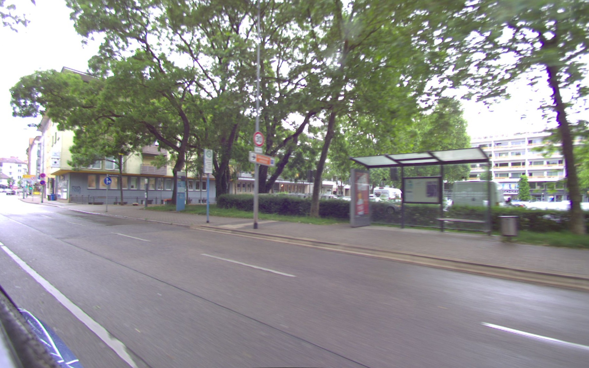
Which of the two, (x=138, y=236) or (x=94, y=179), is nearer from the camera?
(x=138, y=236)

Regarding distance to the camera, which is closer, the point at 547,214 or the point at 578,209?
the point at 578,209

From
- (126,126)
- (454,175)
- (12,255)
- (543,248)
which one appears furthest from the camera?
(454,175)

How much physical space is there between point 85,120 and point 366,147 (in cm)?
2222

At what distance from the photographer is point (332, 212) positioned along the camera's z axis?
54.6 ft

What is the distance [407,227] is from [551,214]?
4.80 m

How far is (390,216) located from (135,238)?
11.0 meters

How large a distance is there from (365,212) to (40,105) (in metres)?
23.1

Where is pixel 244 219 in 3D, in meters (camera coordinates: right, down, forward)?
(-2.41, 1.89, 16.44)

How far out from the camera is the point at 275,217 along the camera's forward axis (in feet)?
54.3

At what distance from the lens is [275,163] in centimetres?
1283

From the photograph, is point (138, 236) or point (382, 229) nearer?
point (138, 236)

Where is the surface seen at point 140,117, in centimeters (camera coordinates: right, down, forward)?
(-1152, -489, 2360)

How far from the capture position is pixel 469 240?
9.07m

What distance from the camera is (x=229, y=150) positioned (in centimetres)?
2382

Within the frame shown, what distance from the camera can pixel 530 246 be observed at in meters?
8.14

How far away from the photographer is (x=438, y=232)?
36.1ft

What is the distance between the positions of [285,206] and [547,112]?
43.5 ft

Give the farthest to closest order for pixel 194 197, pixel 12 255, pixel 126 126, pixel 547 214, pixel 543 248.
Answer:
pixel 194 197 → pixel 126 126 → pixel 547 214 → pixel 543 248 → pixel 12 255

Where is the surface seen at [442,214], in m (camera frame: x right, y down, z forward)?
(6.87, 1.36, 13.75)

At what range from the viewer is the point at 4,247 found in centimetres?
789

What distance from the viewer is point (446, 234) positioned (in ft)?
34.6

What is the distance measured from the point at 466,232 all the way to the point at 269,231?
7174mm
